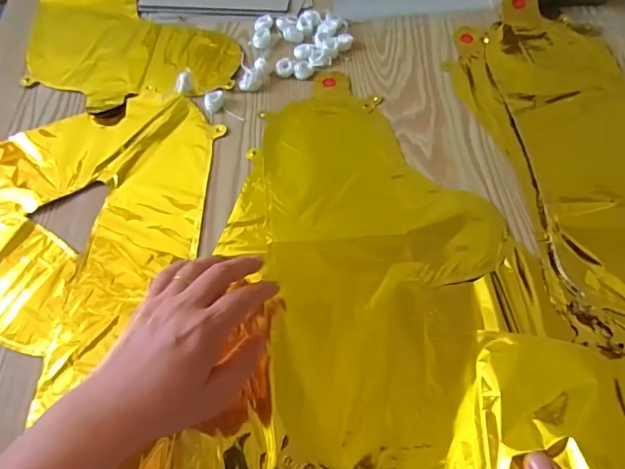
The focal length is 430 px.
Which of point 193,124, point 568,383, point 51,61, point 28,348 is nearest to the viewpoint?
point 568,383

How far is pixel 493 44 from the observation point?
51.1cm

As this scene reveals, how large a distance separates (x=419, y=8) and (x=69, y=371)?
566 mm

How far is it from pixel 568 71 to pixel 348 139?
0.26m

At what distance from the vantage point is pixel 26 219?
1.339 feet

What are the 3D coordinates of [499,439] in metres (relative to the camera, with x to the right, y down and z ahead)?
(0.124, 0.135, 0.282)

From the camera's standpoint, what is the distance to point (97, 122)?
469mm

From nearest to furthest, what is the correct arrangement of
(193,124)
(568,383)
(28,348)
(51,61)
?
(568,383) < (28,348) < (193,124) < (51,61)

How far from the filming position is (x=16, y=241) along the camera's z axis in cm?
39.6

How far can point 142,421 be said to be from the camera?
245mm

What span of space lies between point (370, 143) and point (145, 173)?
0.23 meters

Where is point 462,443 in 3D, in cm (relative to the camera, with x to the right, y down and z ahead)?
(10.2, 14.2, 29.0)

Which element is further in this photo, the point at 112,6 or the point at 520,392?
the point at 112,6

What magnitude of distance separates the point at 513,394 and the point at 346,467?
0.416ft

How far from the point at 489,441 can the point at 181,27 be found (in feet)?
1.84

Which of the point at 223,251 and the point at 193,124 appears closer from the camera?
the point at 223,251

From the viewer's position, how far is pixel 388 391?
321 millimetres

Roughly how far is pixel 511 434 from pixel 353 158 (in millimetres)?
271

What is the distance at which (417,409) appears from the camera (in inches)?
12.23

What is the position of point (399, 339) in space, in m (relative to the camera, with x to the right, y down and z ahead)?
(0.070, 0.084, 0.340)

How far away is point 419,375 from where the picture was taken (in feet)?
1.06

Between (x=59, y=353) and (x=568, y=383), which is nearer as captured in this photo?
(x=568, y=383)

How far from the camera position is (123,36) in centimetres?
54.1
